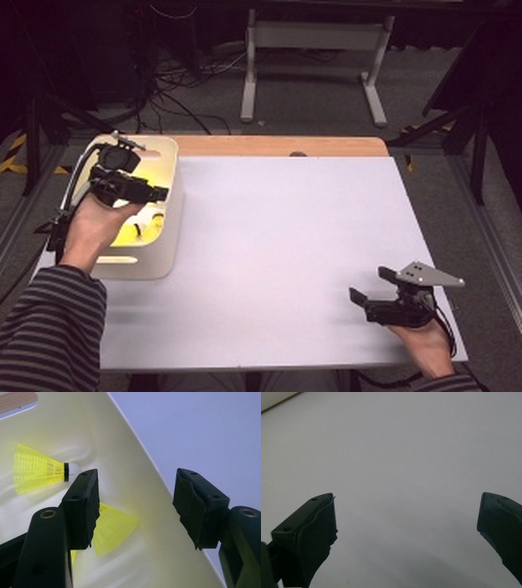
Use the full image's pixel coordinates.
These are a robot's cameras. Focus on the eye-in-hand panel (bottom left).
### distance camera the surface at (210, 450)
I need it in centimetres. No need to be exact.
31 cm

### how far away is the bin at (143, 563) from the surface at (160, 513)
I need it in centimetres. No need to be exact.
7 cm

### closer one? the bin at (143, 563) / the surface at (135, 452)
the bin at (143, 563)

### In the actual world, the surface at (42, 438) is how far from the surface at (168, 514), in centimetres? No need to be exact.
21 cm

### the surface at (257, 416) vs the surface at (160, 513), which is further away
the surface at (257, 416)

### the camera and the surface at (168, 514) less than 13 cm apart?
no

